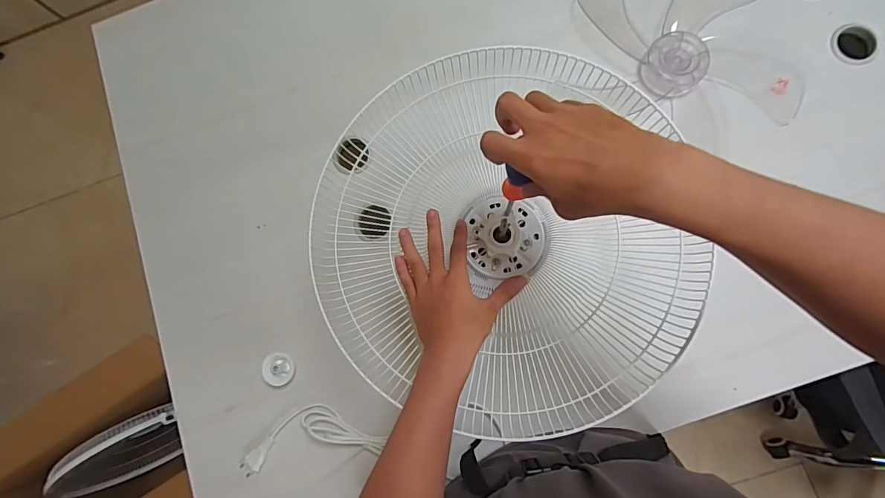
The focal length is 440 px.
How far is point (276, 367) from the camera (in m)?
0.67
